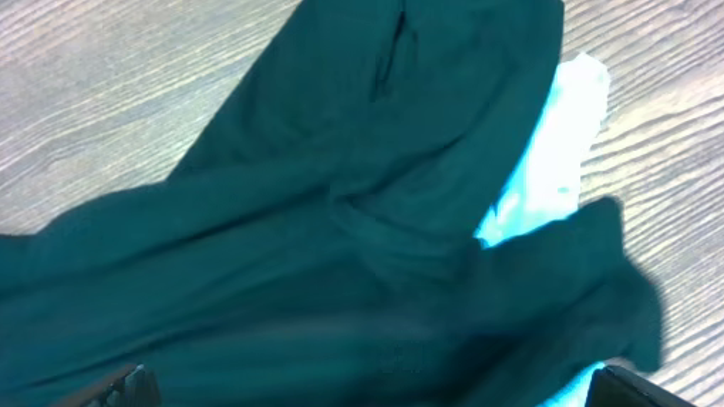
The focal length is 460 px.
Range to the spot at pixel 451,235? In mm, please.
Answer:
341
Can you tell me whether the spot at pixel 568,246 or the spot at pixel 140,383 is closer to the camera?
Answer:
spot at pixel 140,383
Tell me the distance between the spot at pixel 650,115 and the spot at pixel 451,235. In mm, please.
Answer:
193
